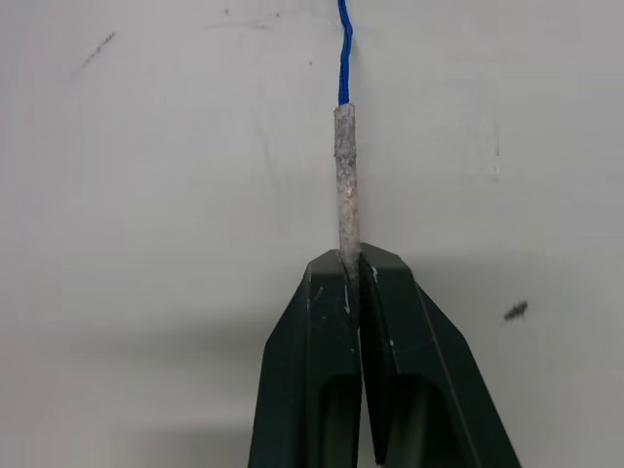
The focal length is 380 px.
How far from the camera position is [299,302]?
0.073 meters

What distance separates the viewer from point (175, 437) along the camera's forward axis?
9.5 cm

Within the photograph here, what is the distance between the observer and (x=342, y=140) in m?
0.099

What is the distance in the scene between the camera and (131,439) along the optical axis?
0.314ft

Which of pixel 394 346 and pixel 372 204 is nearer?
pixel 394 346

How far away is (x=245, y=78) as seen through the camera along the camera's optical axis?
124mm

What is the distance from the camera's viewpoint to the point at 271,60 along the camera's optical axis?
0.413ft

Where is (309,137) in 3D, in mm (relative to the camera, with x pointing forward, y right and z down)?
(117, -1, -28)

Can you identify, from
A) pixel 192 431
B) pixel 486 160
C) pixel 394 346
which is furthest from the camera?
pixel 486 160

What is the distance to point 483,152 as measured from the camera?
11.5 centimetres

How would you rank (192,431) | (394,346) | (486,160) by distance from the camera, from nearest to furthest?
(394,346) < (192,431) < (486,160)

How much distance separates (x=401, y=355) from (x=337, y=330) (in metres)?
0.011

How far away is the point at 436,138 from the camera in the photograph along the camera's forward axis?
0.116 meters

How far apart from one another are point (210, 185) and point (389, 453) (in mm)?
84

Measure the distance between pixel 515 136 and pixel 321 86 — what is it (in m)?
0.062

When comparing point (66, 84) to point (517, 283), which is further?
point (66, 84)

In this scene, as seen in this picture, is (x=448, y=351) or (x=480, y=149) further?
(x=480, y=149)

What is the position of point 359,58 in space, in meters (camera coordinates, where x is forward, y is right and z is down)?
(0.124, 0.015, -0.056)

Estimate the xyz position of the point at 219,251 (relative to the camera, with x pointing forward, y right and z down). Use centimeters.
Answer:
(10.8, -2.6, 0.6)

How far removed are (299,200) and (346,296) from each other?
0.154ft

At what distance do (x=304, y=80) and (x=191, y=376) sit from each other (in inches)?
3.71

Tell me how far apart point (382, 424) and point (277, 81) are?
10.3 centimetres

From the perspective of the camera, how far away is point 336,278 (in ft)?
0.241
